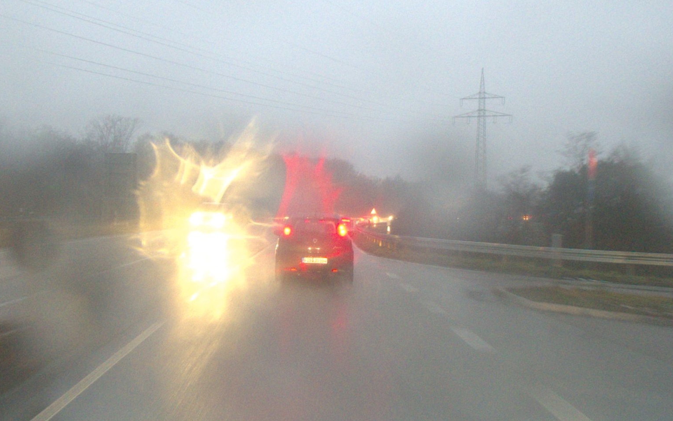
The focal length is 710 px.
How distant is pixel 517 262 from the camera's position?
2212 centimetres

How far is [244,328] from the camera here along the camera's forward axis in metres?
9.03

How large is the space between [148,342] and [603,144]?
48.5 ft

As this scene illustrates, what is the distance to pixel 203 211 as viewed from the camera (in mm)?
46877

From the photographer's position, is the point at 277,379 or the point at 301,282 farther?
the point at 301,282

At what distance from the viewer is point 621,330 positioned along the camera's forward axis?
10.6 metres

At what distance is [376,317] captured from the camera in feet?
33.7

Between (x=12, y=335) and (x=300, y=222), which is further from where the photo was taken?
(x=300, y=222)

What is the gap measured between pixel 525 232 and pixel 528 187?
10.6 ft

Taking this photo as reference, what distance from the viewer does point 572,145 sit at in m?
20.3

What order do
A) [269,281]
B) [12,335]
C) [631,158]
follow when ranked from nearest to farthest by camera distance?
[12,335] < [269,281] < [631,158]

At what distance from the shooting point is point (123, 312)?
976 cm

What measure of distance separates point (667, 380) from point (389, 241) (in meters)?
22.2

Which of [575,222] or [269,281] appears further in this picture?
[575,222]

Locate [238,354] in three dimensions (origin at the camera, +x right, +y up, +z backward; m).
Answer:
(-1.01, -1.42, -7.34)

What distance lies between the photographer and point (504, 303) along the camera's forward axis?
533 inches

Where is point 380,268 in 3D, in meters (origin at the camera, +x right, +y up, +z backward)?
(0.84, -1.07, -13.71)

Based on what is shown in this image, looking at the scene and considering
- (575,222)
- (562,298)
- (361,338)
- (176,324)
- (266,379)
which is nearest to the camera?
(266,379)

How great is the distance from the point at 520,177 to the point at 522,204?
2.39 metres

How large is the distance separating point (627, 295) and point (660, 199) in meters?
13.7

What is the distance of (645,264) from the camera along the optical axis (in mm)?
19051

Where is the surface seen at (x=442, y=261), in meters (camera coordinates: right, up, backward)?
(3.51, -1.60, -23.60)

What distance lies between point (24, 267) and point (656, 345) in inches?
305
